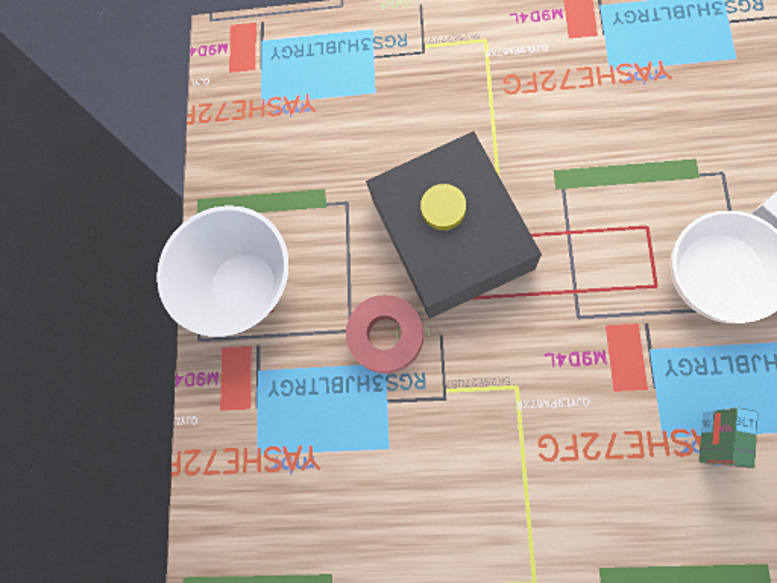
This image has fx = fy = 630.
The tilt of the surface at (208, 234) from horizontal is 66°.
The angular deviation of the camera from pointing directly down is 15°.
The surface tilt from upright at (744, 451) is 90°.
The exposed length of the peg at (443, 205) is 0.010 metres.
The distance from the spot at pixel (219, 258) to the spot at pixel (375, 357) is 0.188 metres.
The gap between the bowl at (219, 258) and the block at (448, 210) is 0.091 metres.
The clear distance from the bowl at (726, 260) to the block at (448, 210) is 0.114 metres.
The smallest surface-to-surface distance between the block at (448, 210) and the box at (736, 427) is 0.190 metres.
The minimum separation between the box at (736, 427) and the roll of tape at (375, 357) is 0.251 metres.
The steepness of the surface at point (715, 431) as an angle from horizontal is 90°.
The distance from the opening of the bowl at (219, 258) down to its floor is 0.056 metres.
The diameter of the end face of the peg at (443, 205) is 0.040 metres.
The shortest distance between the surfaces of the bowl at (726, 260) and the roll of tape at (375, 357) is 0.224 metres.
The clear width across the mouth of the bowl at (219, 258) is 0.114 metres.
